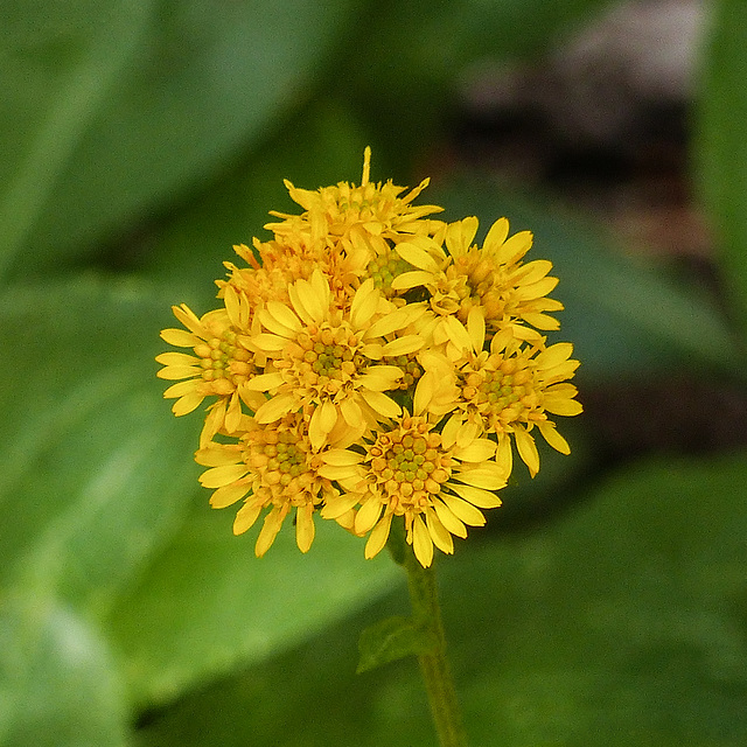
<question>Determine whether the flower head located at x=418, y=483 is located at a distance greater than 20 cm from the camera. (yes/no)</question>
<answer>No</answer>
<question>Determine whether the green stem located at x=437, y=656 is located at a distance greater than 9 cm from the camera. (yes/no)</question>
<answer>Yes</answer>
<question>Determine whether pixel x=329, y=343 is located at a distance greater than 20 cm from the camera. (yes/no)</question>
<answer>No</answer>
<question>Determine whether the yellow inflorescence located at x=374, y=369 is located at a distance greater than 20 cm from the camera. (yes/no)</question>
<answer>No</answer>
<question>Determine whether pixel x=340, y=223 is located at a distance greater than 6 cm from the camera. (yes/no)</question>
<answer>Yes</answer>
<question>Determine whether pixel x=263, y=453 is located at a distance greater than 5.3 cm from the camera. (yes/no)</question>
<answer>Yes</answer>
